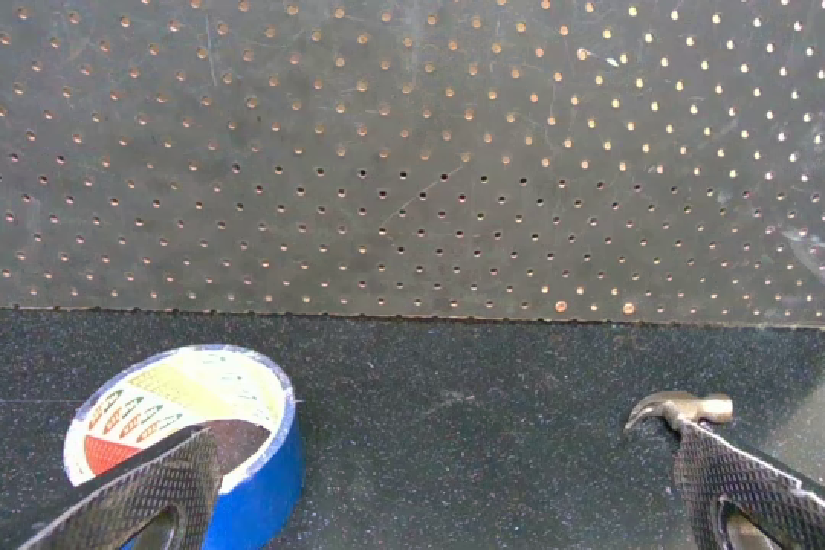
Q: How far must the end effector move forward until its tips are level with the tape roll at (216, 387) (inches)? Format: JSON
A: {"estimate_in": 4.0}
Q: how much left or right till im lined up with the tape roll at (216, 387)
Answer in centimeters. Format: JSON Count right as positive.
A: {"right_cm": -12.5}
